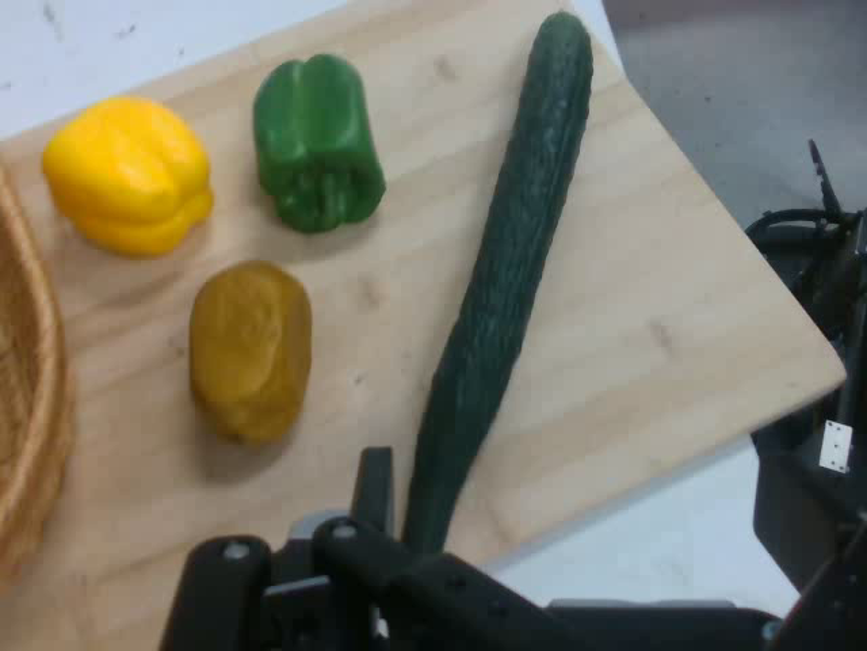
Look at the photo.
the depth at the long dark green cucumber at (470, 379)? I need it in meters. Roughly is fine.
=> I'd estimate 0.38 m.
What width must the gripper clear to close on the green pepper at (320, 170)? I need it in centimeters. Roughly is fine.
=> It measures about 6 cm.
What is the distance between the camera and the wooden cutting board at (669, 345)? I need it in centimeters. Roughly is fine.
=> About 41 cm from the camera.
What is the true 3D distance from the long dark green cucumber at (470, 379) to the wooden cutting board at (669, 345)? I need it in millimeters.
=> Roughly 109 mm in a straight line.
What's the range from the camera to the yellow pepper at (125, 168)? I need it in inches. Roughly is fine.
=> That's 16 in.
